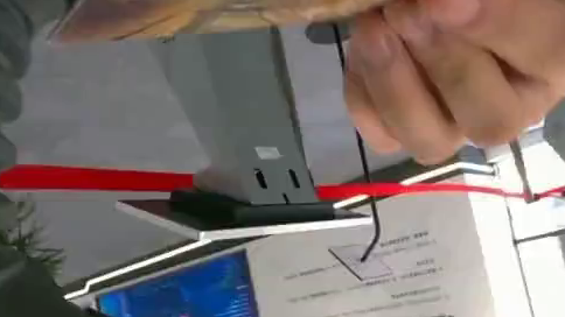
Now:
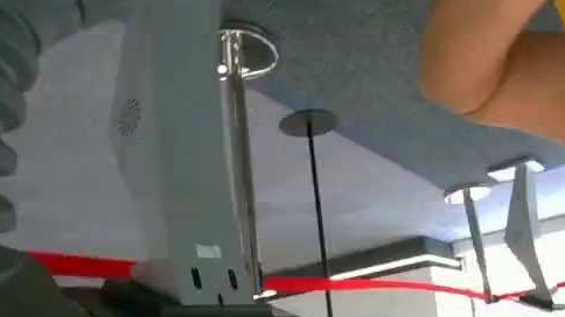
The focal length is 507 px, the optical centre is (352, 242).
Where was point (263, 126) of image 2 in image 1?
[289, 35]
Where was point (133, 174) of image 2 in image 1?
[182, 82]
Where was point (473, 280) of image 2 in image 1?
[509, 183]
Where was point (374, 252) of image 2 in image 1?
[405, 165]
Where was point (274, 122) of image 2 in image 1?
[302, 32]
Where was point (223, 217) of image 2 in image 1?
[277, 118]
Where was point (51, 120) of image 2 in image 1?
[77, 51]
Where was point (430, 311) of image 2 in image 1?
[466, 219]
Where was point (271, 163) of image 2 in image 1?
[299, 77]
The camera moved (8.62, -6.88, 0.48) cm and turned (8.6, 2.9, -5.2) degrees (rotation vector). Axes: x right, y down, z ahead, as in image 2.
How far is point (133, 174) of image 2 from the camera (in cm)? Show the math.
Same point in image 1: (182, 82)
Lens distortion: small
With the camera's turn undone = (182, 82) rotated by (-8.6, -2.9, 5.2) degrees = (172, 145)
Parallax in x = 172 - 133 = 39 px
Pixels from centre = 172 - 352 = -180 px
Depth = (focal length * move right - pixels from centre * move ahead) / parallax = (507 * 8.62 - (-180) * 0.48) / 39 = (4370.34 - (-86.4)) / 39 = 4456.74 / 39 = 114.3 cm
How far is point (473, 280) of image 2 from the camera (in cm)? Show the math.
Same point in image 1: (509, 183)
Lens distortion: small
With the camera's turn undone = (509, 183) rotated by (-8.6, -2.9, 5.2) degrees = (482, 273)
Parallax in x = 482 - 473 = 9 px, too small to triangulate
Estimated depth ~ 548.3 cm
